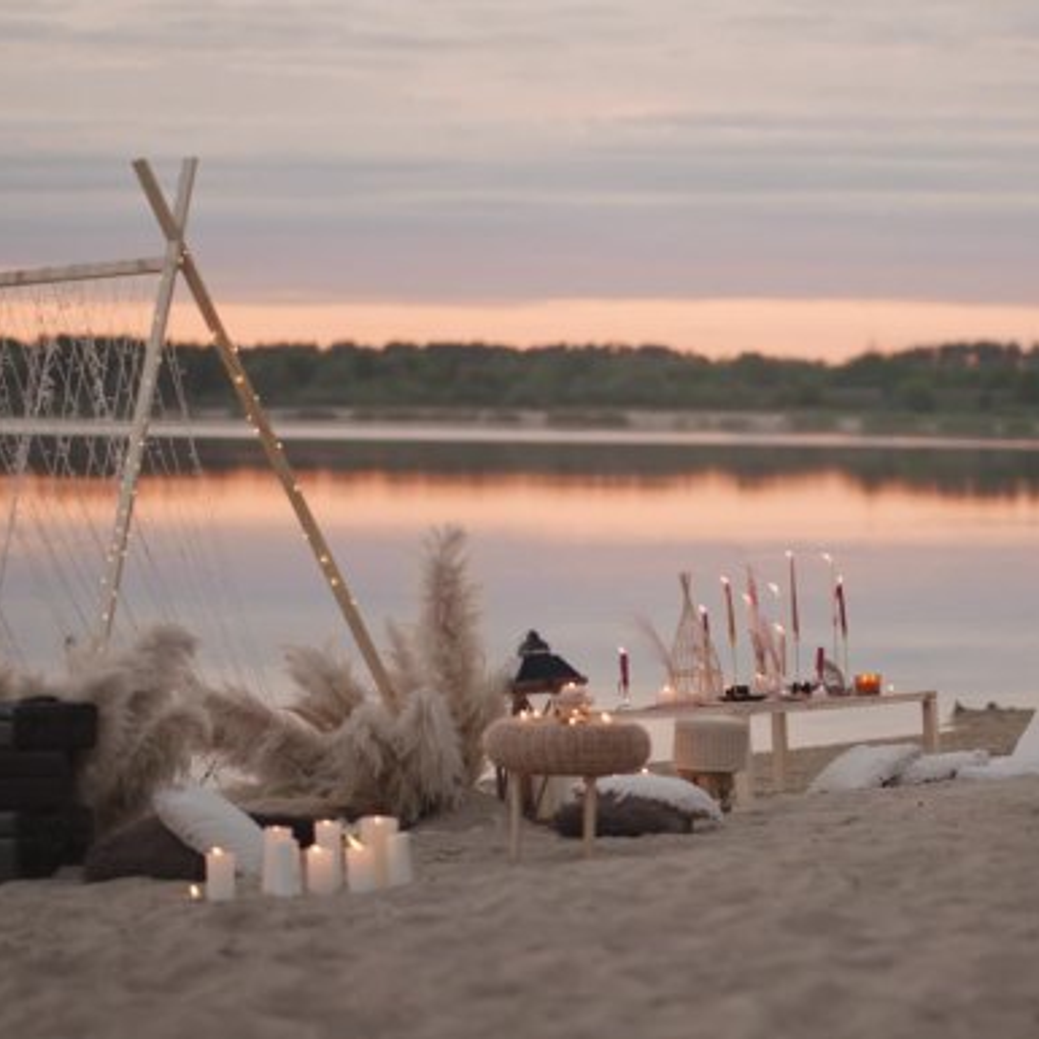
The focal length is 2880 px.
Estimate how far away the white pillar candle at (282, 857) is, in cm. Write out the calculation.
Opposite edges: (281, 825), (280, 897)
True span ≈ 25.2 cm
Apparent span = √((281 − 280)² + (897 − 825)²) = 72 px
Distance from the camera = focal length × true span / apparent span = 2880 × 25.2 / 72 = 1008.0 cm
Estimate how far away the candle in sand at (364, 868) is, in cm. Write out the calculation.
Opposite edges: (354, 837), (357, 893)
True span ≈ 19.4 cm
Apparent span = √((357 − 354)² + (893 − 837)²) = 56 px
Distance from the camera = focal length × true span / apparent span = 2880 × 19.4 / 56 = 997.7 cm
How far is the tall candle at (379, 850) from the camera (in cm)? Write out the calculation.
Opposite edges: (387, 815), (376, 887)
True span ≈ 25.7 cm
Apparent span = √((387 − 376)² + (887 − 815)²) = 73 px
Distance from the camera = focal length × true span / apparent span = 2880 × 25.7 / 73 = 1013.9 cm
